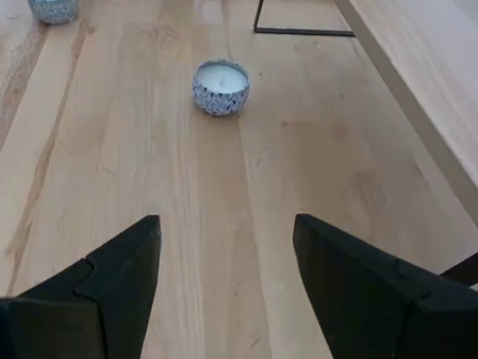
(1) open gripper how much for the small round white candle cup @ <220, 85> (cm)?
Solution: 5.9 centimeters
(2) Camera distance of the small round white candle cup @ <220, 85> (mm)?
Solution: 357 millimeters
